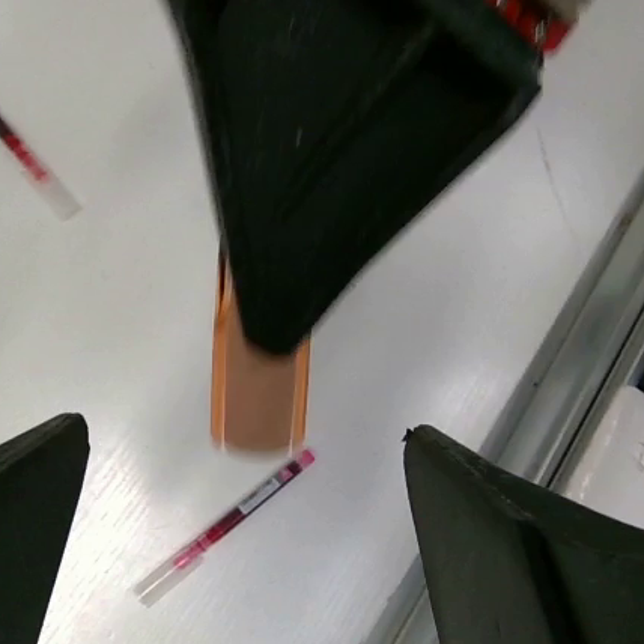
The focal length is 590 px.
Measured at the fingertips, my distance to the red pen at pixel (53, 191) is 307 millimetres.
